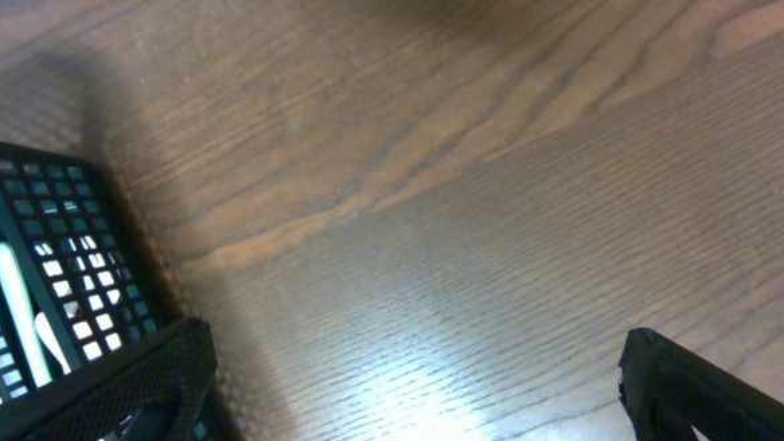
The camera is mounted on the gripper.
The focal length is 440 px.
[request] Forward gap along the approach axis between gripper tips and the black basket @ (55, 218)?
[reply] 0.142 m
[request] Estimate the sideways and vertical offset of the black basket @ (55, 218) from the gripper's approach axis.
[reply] left: 0.202 m, down: 0.040 m
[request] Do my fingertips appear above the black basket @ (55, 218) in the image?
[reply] no
